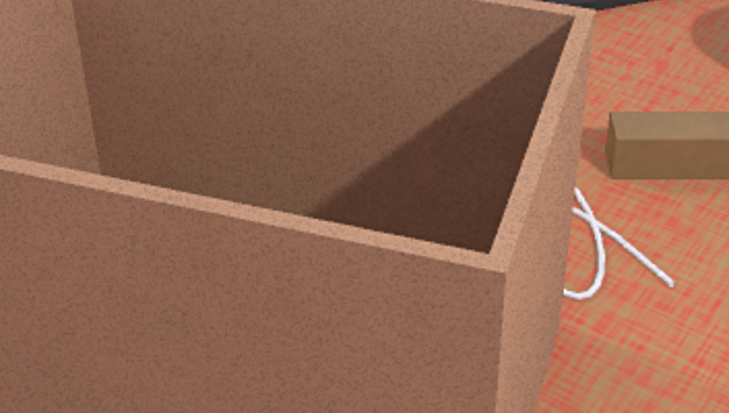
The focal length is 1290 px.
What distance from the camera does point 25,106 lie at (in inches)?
27.64

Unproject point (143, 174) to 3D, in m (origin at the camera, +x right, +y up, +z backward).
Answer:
(-0.135, 0.020, -0.795)

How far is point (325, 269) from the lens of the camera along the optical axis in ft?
1.703

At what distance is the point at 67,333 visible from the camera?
597mm

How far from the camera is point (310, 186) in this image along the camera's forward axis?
758 mm

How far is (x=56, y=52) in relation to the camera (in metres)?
0.722

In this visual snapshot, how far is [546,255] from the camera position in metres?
0.622

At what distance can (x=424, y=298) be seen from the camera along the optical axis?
51.2cm

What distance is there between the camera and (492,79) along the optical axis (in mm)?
670

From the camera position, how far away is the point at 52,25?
712 mm
